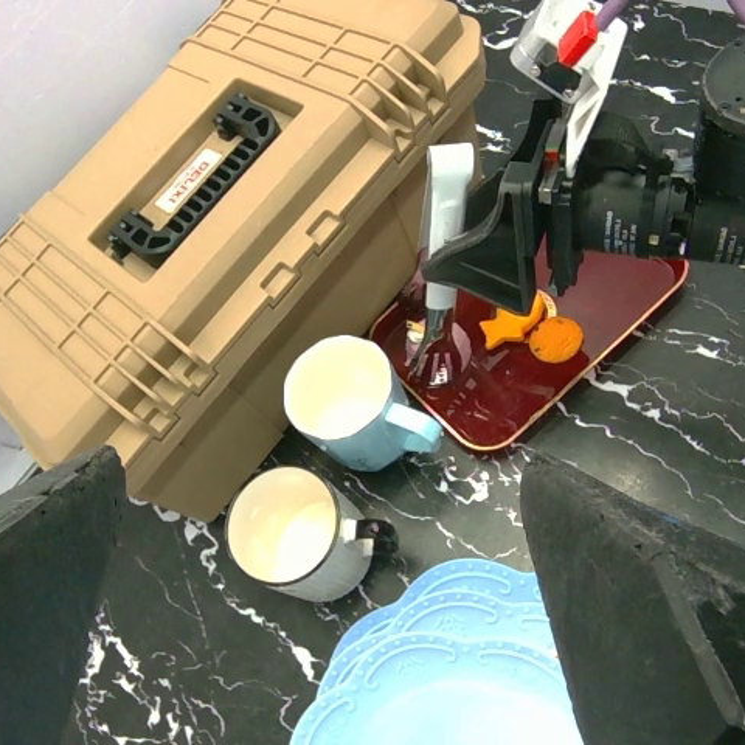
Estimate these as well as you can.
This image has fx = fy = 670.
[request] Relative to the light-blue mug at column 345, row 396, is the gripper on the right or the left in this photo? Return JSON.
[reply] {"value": "left"}
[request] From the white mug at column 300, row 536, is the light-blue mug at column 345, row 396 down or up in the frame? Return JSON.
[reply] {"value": "up"}
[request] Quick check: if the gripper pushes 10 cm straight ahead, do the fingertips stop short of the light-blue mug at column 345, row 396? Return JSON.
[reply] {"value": true}
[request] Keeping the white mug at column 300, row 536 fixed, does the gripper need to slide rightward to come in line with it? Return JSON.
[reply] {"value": false}
